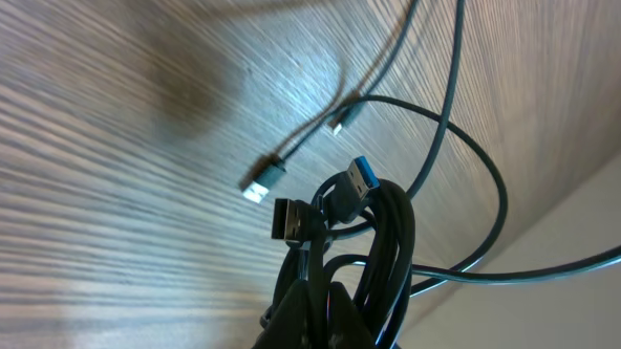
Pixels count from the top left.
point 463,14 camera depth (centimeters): 20.5
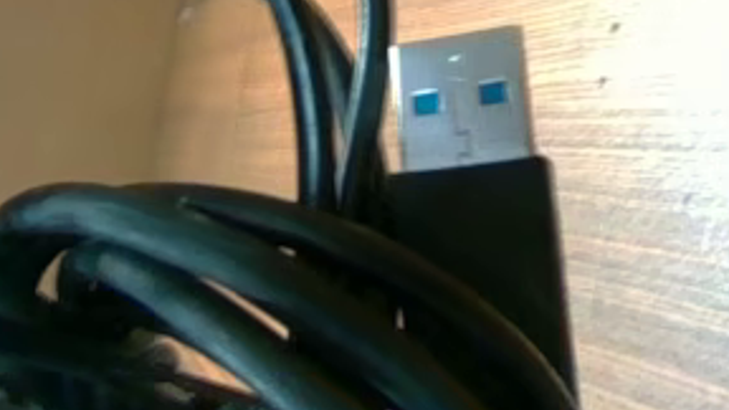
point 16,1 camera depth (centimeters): 76.8
